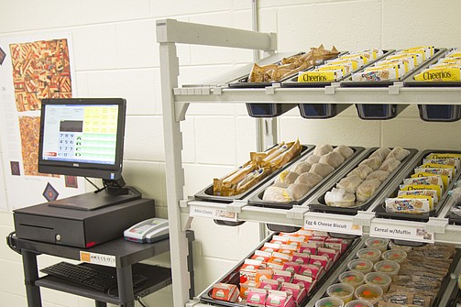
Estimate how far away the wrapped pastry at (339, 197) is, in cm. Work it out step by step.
Endpoints: (324, 196), (355, 199)
Actual span ~ 9.2 cm
Span in the image = sqrt((355 - 324)**2 + (199 - 196)**2) = 31 px
Focal length ~ 570 px
Depth = focal length * actual span / span in the image = 570 * 9.2 / 31 = 169.2 cm
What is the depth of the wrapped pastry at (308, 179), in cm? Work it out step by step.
Endpoints: (294, 182), (322, 177)
Actual span ~ 9.1 cm
Span in the image = sqrt((322 - 294)**2 + (182 - 177)**2) = 28 px
Depth = focal length * actual span / span in the image = 570 * 9.1 / 28 = 185.2 cm
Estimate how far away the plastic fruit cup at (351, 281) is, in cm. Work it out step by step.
Endpoints: (338, 280), (364, 280)
Actual span ~ 8.8 cm
Span in the image = 364 - 338 = 26 px
Depth = focal length * actual span / span in the image = 570 * 8.8 / 26 = 192.9 cm
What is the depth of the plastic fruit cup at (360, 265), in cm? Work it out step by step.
Endpoints: (348, 263), (372, 268)
Actual span ~ 8.8 cm
Span in the image = sqrt((372 - 348)**2 + (268 - 263)**2) = 25 px
Depth = focal length * actual span / span in the image = 570 * 8.8 / 25 = 200.6 cm
